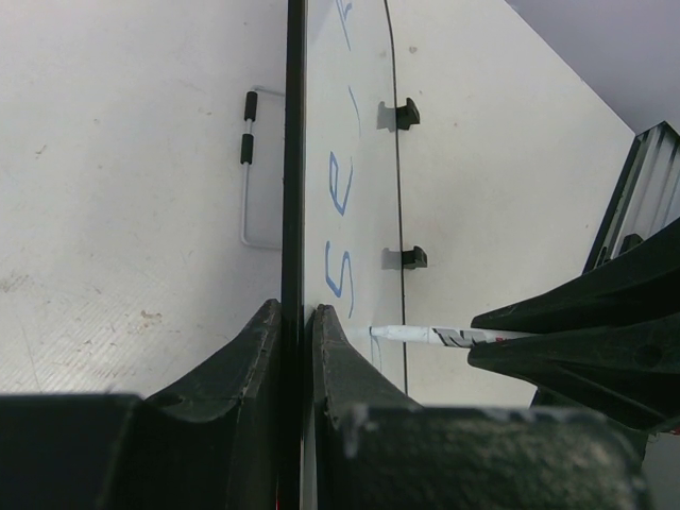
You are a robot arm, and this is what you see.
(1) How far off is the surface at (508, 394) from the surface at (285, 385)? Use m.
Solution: 0.410
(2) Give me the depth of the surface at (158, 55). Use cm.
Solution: 39.3
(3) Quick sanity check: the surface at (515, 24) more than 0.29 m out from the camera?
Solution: Yes
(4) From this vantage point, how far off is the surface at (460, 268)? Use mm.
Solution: 478
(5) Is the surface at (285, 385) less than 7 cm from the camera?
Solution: No
